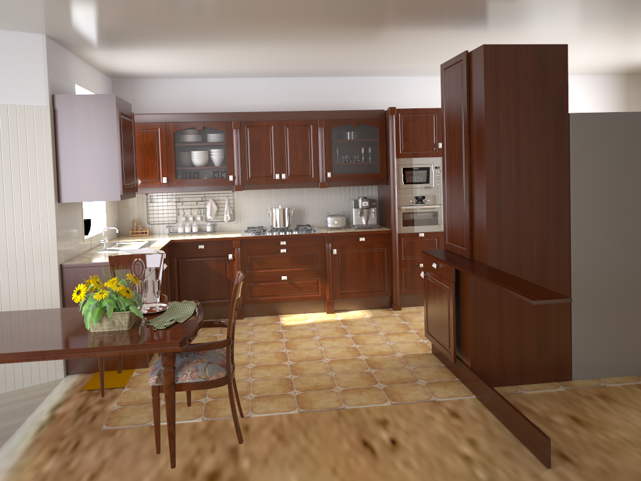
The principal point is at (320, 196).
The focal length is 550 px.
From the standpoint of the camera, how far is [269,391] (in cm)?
361

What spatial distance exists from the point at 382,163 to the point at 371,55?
1190mm

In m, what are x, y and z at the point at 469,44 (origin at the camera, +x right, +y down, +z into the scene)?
(1.25, -1.27, 4.63)

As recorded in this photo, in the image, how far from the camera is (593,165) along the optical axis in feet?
11.8

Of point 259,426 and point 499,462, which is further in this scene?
point 259,426

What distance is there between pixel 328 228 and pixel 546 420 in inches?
120

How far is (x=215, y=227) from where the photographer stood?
595 centimetres

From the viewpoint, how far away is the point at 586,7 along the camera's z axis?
11.9 feet

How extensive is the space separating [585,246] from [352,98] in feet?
10.4

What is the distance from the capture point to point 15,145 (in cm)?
378

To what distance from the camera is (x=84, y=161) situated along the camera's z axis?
4024 mm

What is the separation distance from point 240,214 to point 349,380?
8.77 feet

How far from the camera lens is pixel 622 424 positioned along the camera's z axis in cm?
303

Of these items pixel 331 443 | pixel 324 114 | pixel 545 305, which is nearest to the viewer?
pixel 331 443

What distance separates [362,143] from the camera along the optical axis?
222 inches

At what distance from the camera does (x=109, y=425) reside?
126 inches

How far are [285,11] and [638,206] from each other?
103 inches

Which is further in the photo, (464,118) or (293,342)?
(293,342)

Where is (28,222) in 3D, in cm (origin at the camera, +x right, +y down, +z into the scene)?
(-202, 18, 383)

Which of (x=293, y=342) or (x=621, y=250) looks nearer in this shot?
(x=621, y=250)

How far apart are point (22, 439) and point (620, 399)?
3.49 meters

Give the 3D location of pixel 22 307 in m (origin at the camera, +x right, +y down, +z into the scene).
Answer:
(-2.06, 0.77, 3.82)

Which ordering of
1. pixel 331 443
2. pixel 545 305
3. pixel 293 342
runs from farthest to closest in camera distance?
pixel 293 342 → pixel 545 305 → pixel 331 443
